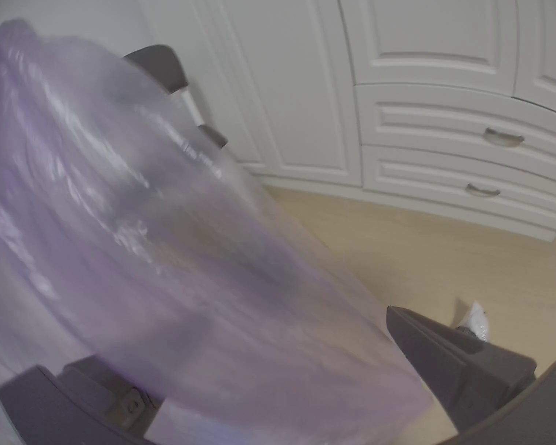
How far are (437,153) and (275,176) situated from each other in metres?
0.677

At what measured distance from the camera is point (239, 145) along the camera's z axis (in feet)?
2.794

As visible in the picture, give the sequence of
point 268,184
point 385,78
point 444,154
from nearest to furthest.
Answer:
point 385,78 < point 444,154 < point 268,184

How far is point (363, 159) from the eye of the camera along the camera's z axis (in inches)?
22.08

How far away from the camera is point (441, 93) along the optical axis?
0.285m

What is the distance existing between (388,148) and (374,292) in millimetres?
425

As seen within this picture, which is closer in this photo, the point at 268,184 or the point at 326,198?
the point at 326,198

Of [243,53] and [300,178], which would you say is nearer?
[243,53]

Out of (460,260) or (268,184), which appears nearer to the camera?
(460,260)

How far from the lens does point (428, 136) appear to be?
38.0 centimetres

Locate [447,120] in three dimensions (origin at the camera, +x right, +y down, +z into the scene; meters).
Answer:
(0.410, -0.249, 0.320)

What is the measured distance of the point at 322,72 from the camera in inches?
16.51

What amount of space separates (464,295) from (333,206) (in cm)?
56.1

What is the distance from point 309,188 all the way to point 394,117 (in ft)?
1.565

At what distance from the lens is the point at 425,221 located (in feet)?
1.824

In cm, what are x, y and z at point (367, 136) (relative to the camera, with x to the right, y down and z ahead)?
(26.2, -25.5, 49.0)

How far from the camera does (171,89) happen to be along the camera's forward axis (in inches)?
21.36

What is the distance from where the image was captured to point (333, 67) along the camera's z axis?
39.2cm

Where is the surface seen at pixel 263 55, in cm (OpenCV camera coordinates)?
(-5.5, -49.9, 45.7)

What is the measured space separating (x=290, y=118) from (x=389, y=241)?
533mm

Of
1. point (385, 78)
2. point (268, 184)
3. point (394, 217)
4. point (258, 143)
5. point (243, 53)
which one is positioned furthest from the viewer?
point (268, 184)

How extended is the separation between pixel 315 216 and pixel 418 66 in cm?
59.6

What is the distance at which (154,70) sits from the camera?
1.563 ft
